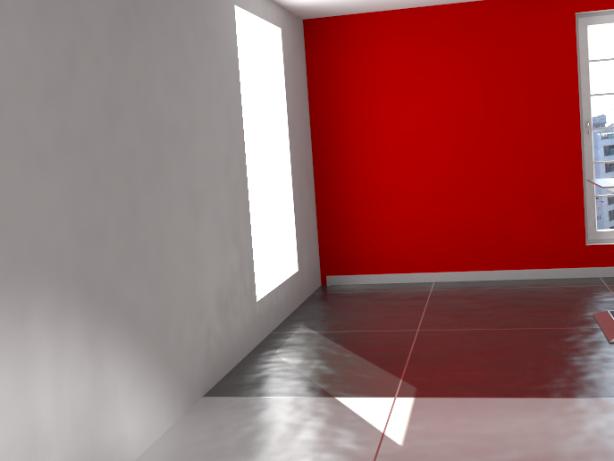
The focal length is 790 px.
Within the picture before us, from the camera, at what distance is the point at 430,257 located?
7.59m

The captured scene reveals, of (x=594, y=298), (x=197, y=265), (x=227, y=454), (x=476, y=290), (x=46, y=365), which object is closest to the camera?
(x=46, y=365)

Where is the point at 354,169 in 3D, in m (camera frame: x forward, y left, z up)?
(7.65, -0.46, 0.59)

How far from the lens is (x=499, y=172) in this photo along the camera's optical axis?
736cm

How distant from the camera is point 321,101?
7.63 meters

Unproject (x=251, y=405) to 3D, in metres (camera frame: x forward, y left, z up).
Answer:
(4.36, 0.30, -0.95)

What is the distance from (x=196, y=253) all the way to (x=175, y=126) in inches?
29.2

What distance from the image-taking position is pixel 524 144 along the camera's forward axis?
7275 millimetres

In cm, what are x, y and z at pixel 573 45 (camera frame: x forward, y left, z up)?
(708, -240, 167)

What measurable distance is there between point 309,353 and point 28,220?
2.79 meters

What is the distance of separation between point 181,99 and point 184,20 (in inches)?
18.8

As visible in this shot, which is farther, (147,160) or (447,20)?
(447,20)

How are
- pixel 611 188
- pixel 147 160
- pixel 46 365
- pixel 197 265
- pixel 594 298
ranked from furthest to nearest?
pixel 594 298 → pixel 611 188 → pixel 197 265 → pixel 147 160 → pixel 46 365

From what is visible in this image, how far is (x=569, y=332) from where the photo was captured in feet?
17.7

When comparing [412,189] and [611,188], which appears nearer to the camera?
[611,188]

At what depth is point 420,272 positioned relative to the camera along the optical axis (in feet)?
25.0

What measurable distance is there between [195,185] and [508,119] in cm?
376

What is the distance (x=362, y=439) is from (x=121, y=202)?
5.18 ft

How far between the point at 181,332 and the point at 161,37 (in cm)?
159

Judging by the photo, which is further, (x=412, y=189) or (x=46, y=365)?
(x=412, y=189)

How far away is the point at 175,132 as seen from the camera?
433 cm

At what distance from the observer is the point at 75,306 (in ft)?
10.6

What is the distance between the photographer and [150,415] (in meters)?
3.88
